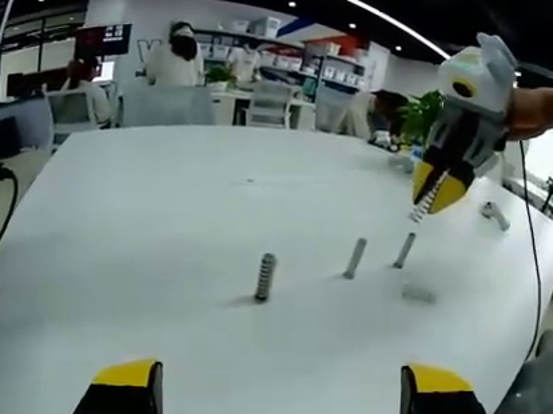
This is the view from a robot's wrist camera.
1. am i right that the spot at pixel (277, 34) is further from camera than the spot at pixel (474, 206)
Yes
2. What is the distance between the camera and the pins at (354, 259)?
1.1 ft
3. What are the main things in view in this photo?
A white table with small metal springs and pins, a hand-held gripper with yellow tips, and people, chairs, shelves and a green plant in the background.
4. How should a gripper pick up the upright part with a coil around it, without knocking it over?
Open the jaws wide, come in evenly on both sides, close gently around the coil and lift straight up.
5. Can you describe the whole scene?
A large white table fills most of the view, with a few small metal parts standing or lying on it while a gripper at the right holds a spring above one of them. Behind the table is a bright office with several people, chairs and shelves full of boxes. Two more yellow tips show at the bottom edge of the photo.
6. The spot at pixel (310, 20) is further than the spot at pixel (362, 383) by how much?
17.0 ft
